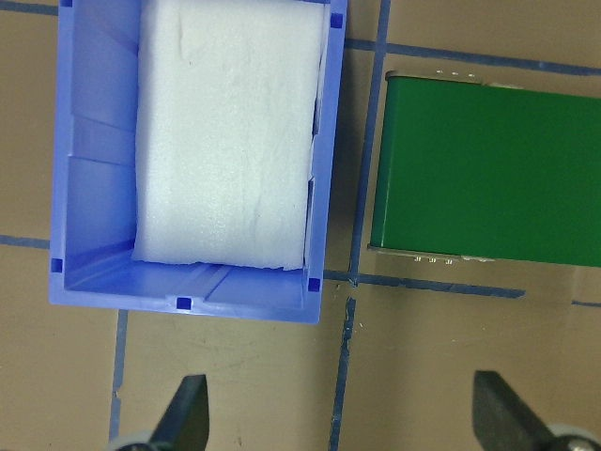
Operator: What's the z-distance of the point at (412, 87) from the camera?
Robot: It's roughly 37.3 cm from the lens.
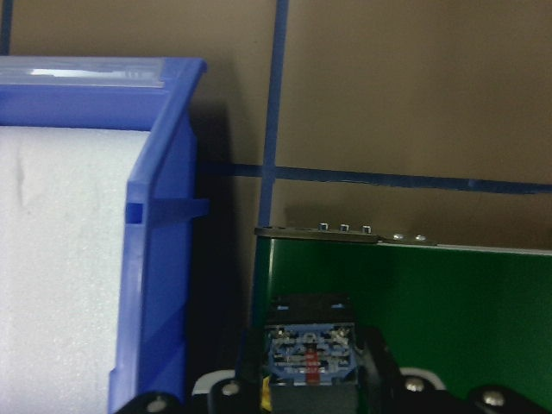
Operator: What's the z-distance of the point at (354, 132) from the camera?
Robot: It's roughly 31.4 cm from the lens.
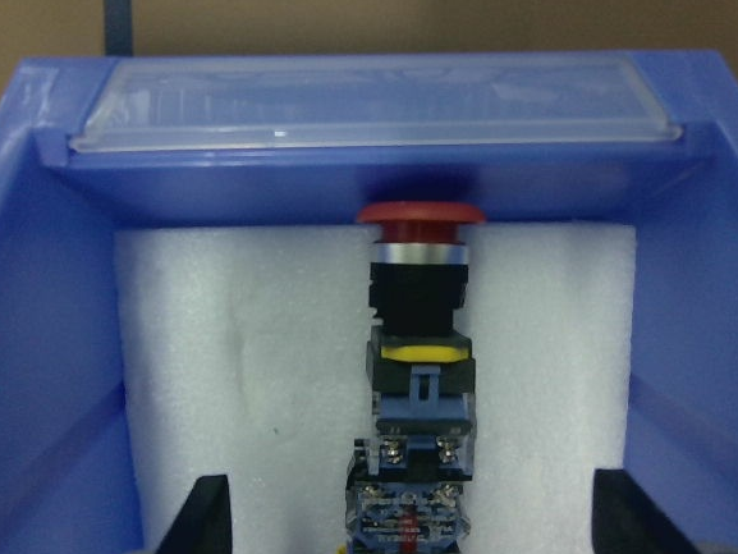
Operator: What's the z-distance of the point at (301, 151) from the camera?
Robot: It's roughly 15.3 cm from the lens.
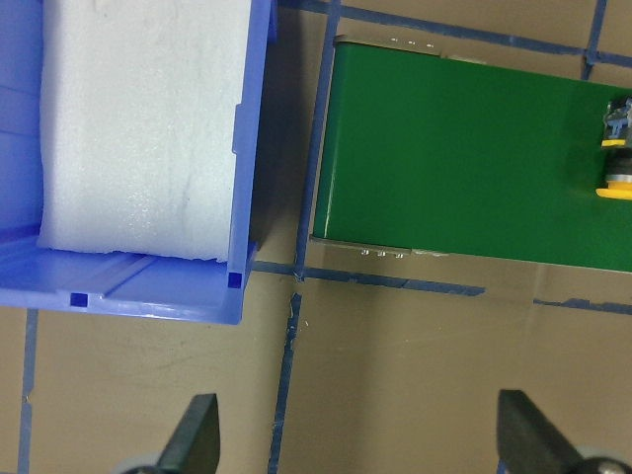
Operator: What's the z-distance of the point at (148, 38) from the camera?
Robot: It's roughly 36.6 cm from the lens.
